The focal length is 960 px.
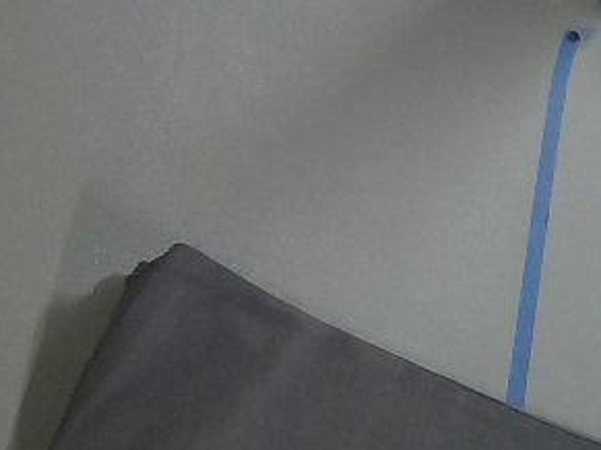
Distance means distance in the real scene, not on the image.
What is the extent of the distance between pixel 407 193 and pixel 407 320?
0.175 feet

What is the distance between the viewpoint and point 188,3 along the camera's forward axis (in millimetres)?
352

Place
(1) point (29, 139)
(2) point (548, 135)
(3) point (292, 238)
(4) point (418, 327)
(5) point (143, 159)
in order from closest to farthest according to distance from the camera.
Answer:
(1) point (29, 139)
(5) point (143, 159)
(3) point (292, 238)
(4) point (418, 327)
(2) point (548, 135)

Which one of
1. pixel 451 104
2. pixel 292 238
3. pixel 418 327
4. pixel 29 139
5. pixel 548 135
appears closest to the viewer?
pixel 29 139

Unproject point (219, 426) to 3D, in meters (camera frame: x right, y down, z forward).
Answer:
(-0.026, 0.065, 0.304)

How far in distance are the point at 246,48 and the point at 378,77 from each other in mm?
65

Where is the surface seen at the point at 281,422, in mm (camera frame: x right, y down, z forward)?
(-6, 66, 320)

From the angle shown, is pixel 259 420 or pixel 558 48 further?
pixel 558 48

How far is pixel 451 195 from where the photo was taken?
1.337 ft

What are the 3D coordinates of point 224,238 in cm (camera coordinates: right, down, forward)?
(-2.6, 0.5, 32.9)

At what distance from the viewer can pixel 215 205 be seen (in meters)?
0.332

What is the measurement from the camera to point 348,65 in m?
0.393

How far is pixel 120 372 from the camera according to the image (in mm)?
288

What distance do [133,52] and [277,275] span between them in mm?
91

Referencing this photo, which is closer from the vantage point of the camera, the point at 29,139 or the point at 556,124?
the point at 29,139

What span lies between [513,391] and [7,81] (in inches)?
9.10

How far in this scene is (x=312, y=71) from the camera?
0.380m

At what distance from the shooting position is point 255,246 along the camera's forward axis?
33.7 centimetres

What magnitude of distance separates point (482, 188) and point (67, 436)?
0.221 m

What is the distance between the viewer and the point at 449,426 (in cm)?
36.7

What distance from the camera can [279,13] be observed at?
378mm

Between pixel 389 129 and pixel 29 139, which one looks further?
pixel 389 129

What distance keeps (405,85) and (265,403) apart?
157mm
